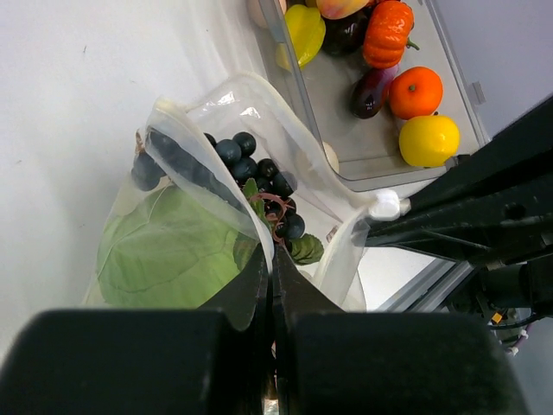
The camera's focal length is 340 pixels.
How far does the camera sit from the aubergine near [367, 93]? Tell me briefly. I'd say 44.9 cm.
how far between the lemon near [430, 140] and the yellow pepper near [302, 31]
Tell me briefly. It's about 22.1 cm.
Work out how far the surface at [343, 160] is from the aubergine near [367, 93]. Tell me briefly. About 9.4 cm.
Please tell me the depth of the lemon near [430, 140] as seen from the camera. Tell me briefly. The depth is 45.4 cm.
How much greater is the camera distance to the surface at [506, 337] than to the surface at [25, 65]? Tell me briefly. Around 21.0 cm deeper.
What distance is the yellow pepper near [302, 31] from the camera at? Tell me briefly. It's about 41.6 cm away.
